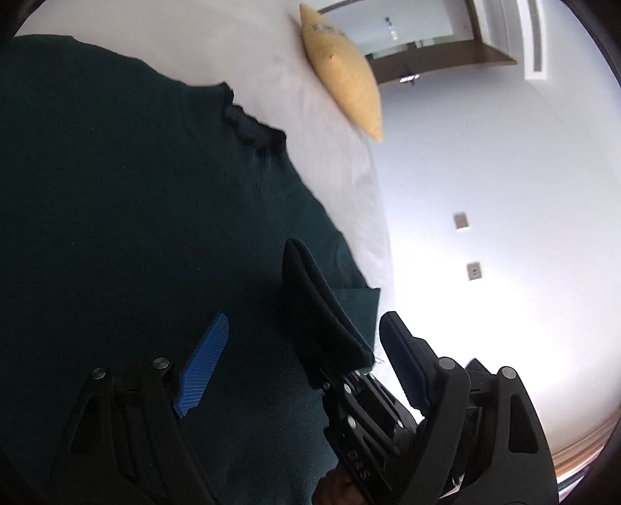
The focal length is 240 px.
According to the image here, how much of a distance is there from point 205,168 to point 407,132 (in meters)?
2.408

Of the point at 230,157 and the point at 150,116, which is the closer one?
the point at 150,116

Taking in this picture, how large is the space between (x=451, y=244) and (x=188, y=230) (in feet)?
6.478

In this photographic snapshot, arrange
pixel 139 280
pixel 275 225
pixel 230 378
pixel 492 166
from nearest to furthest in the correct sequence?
pixel 139 280 < pixel 230 378 < pixel 275 225 < pixel 492 166

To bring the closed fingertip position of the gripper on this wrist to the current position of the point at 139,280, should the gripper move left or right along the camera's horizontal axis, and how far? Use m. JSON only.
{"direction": "left", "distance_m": 0.127}

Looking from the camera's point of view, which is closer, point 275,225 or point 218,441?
point 218,441

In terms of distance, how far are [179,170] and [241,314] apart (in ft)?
0.546

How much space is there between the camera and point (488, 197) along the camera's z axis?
156.1 centimetres

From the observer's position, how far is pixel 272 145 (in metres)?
0.373

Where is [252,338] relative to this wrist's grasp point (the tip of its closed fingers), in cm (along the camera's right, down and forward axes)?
(-5.9, 6.4, 13.1)

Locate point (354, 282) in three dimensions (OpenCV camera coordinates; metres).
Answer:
(0.118, 0.069, 0.545)

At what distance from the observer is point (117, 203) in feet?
0.477

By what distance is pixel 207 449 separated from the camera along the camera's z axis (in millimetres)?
165

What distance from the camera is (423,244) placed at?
1.800 m

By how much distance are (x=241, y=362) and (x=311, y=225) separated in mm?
269

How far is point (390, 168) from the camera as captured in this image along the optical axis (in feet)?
6.711

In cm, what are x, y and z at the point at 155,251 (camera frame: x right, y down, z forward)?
(-12.3, -0.1, 17.2)

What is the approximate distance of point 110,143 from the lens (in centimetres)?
13.8

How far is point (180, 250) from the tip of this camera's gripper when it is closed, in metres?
0.132

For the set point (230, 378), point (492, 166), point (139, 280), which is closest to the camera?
point (139, 280)

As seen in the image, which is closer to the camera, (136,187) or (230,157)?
(136,187)

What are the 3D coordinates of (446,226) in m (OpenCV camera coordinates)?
(1.181, -0.218, 1.723)

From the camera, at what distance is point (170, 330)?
0.552ft

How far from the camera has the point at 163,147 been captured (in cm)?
19.0

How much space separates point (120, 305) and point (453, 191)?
2.216 meters

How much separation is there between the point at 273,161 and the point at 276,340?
27.2 cm

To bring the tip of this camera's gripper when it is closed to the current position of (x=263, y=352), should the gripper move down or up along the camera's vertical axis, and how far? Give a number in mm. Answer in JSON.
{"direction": "down", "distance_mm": 87}
